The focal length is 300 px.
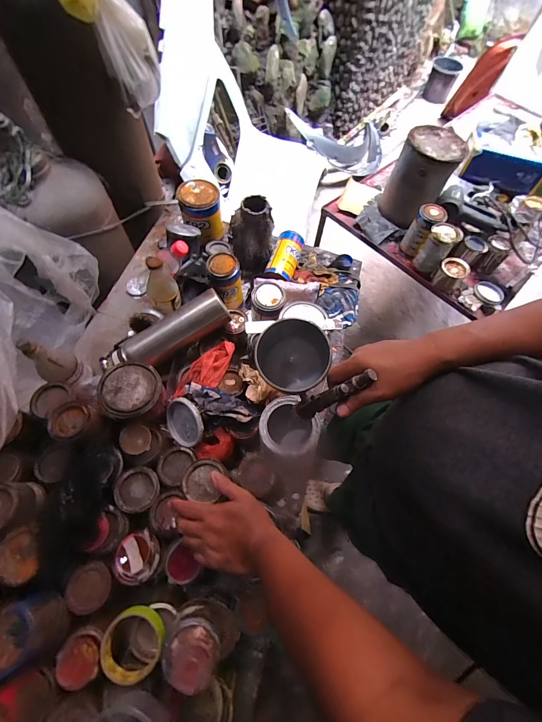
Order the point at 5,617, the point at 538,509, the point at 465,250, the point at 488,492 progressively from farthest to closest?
the point at 465,250 → the point at 5,617 → the point at 488,492 → the point at 538,509

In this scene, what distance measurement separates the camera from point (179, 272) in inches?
27.97

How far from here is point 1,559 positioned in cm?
41.3

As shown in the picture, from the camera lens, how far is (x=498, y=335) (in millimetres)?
346

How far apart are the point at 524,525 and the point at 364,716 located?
0.478 ft

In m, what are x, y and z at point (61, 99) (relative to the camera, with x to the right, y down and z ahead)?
(-0.505, -0.631, 0.725)

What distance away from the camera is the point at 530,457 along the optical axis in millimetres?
202

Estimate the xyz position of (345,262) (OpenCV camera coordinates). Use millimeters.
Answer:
(207, -275, 840)

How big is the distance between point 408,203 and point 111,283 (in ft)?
2.997

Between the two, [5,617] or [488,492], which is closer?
[488,492]

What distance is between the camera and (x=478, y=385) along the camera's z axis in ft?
0.968

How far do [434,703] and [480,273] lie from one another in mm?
1009

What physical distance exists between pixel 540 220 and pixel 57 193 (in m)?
1.429

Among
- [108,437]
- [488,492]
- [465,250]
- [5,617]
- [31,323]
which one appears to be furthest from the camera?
[465,250]

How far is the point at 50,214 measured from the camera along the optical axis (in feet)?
2.328

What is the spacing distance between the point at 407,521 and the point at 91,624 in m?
0.497

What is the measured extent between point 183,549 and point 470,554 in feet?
1.337

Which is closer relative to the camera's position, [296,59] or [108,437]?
[108,437]

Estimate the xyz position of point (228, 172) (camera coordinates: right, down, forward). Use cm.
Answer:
(-18.3, -81.9, 129.9)

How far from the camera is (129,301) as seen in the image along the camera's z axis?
0.768 m

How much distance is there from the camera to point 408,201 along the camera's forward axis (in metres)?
0.887

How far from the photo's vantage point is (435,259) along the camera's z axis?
821 millimetres

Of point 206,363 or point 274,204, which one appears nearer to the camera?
point 206,363
